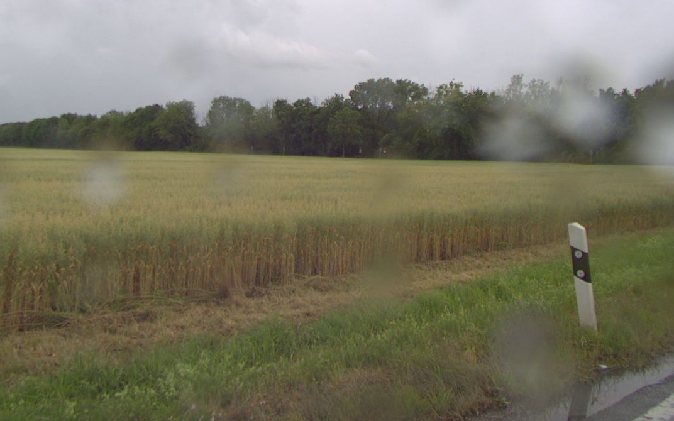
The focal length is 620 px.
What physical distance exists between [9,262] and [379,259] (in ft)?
19.8

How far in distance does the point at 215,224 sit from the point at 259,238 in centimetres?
80

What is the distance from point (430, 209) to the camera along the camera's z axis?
11603 millimetres

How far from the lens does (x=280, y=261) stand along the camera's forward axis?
9.16 m

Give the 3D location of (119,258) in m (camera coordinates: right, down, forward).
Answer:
(-2.62, 0.57, 7.31)

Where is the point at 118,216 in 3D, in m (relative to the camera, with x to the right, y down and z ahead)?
(-2.98, 0.09, 8.24)

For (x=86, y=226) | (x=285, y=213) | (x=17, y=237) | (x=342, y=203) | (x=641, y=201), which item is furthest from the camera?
(x=641, y=201)

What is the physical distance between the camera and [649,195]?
1888 centimetres

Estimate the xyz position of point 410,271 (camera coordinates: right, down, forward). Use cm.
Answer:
(109, 89, 985)

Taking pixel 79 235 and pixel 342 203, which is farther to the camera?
pixel 342 203

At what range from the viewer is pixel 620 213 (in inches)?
683

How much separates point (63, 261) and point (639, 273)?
6.77 m

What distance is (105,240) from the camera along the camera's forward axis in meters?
7.06

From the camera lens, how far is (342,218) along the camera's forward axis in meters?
10.0

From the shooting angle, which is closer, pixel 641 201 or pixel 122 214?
pixel 122 214

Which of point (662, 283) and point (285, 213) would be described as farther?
point (285, 213)

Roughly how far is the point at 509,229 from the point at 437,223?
2593 millimetres

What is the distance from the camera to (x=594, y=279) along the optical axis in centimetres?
812

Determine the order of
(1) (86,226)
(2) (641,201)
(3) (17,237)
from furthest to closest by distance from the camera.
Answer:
(2) (641,201) → (1) (86,226) → (3) (17,237)

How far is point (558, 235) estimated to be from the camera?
587 inches

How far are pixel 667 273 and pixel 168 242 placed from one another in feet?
19.9

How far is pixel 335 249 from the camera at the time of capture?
9.87 meters

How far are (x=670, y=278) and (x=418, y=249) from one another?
4541 mm
